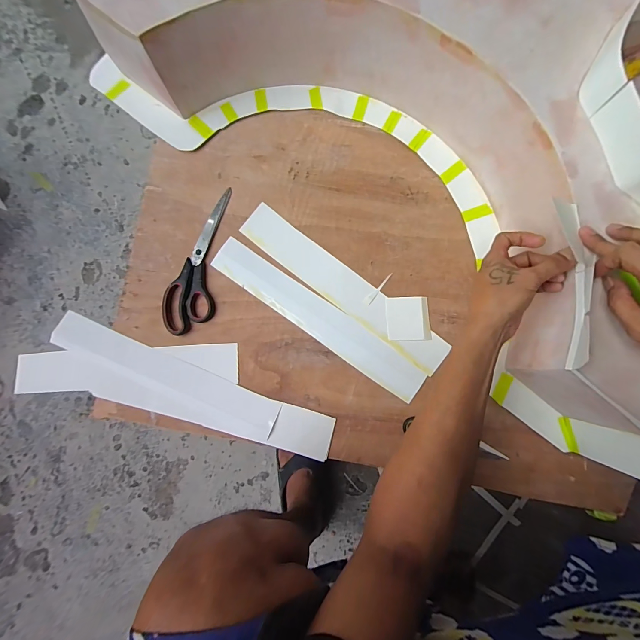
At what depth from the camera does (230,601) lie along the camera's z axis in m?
0.21

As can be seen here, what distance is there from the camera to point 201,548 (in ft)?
0.80

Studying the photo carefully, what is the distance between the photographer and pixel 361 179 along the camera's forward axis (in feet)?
1.66

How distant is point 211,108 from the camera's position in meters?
0.52

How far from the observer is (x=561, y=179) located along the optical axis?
1.196 ft

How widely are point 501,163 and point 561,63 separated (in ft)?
0.36

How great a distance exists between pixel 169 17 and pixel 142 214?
257 millimetres

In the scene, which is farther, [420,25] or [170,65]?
[170,65]

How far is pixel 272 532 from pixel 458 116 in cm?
56.6

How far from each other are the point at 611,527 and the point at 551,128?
0.79 meters

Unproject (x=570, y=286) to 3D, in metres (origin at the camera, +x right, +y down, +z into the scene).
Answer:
(0.281, -0.037, 0.363)

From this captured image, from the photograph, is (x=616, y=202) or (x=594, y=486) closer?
(x=616, y=202)

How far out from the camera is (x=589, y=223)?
35.1 cm

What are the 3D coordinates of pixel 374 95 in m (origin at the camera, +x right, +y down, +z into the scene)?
(0.085, -0.353, 0.506)

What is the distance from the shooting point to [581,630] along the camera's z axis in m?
0.34

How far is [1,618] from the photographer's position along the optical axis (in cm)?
69.1

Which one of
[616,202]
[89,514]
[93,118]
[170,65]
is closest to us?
[616,202]

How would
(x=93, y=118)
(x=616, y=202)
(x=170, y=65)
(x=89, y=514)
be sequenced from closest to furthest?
(x=616, y=202) → (x=170, y=65) → (x=89, y=514) → (x=93, y=118)

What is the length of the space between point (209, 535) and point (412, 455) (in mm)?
196

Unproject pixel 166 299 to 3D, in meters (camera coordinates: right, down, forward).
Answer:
(-0.230, -0.031, 0.486)

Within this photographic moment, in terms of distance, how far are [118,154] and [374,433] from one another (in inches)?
34.14

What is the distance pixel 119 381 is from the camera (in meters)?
0.50

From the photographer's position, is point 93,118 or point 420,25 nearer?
point 420,25
